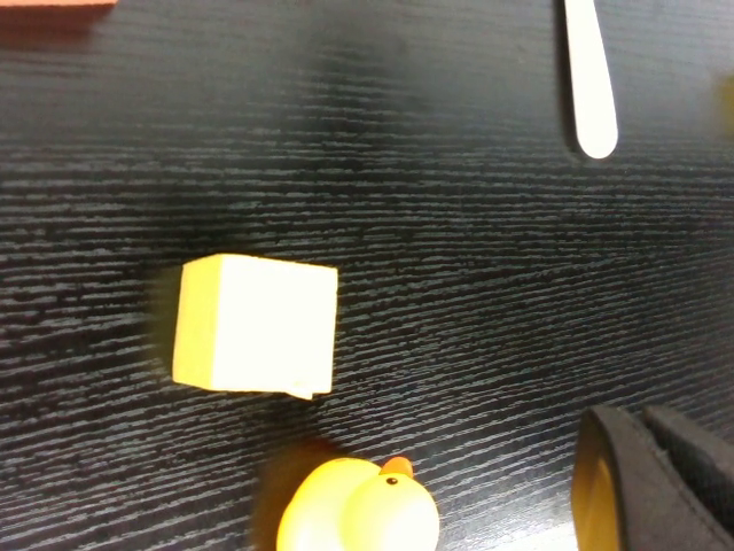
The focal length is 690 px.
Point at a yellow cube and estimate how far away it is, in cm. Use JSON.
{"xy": [256, 321], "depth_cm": 19.0}
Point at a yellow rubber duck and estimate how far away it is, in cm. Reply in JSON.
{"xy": [352, 505], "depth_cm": 20.5}
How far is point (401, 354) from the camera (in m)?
0.254
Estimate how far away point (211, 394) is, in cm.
21.7
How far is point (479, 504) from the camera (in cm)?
26.5
